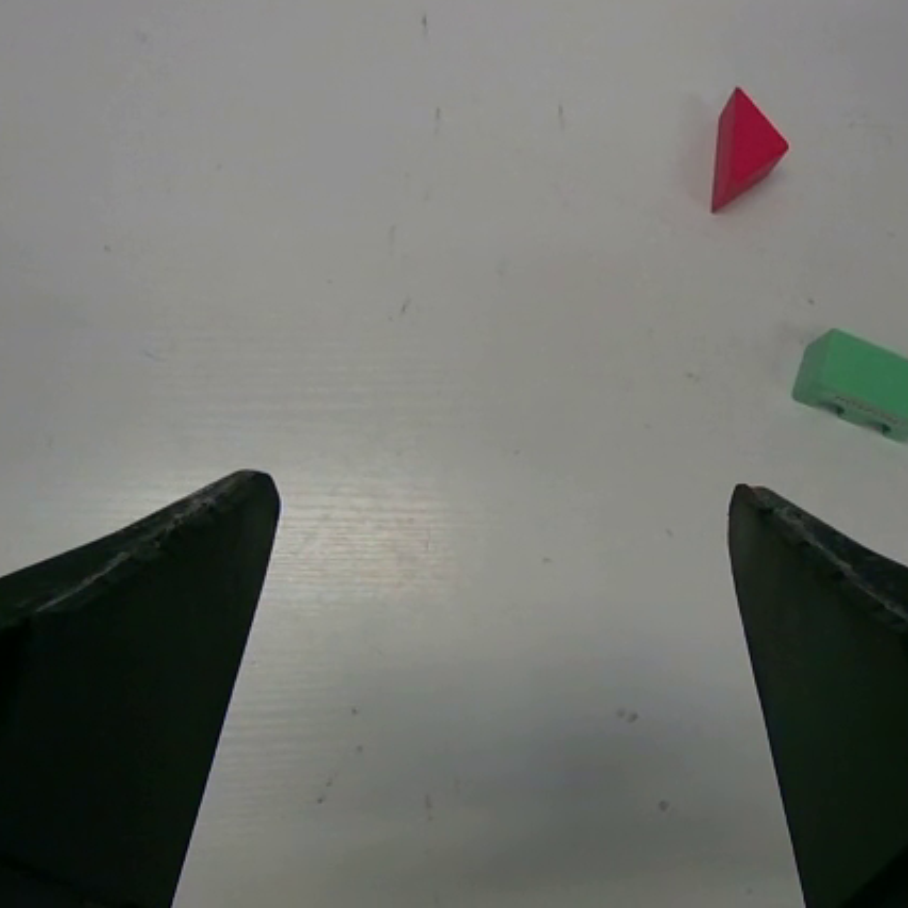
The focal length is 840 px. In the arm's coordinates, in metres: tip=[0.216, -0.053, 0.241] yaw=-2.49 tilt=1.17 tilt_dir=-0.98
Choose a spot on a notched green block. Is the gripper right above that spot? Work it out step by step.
Notched green block: pixel (851, 376)
Going straight down, the gripper lands at: (443, 584)
Offset right in the picture ≈ 0.183 m
Offset up in the picture ≈ 0.097 m
Picture right, in the arm's axes = (cos(yaw), sin(yaw)) = (cos(-2.49), sin(-2.49)) = (-0.795, -0.606)
Picture up, in the arm's axes = (-sin(yaw), cos(yaw)) = (0.606, -0.795)
Move = offset right × picture right + offset up × picture up = 0.183 × (-0.795, -0.606) + 0.097 × (0.606, -0.795) = (-0.087, -0.188) m
Goal = tip + move = (0.216, -0.053) + (-0.087, -0.188) = (0.129, -0.241) m
Distance to move = √((-0.087)² + (-0.188)²) = 0.207 m
Lined up (within 0.02 m)? 0.207 ≥ 0.02, so no
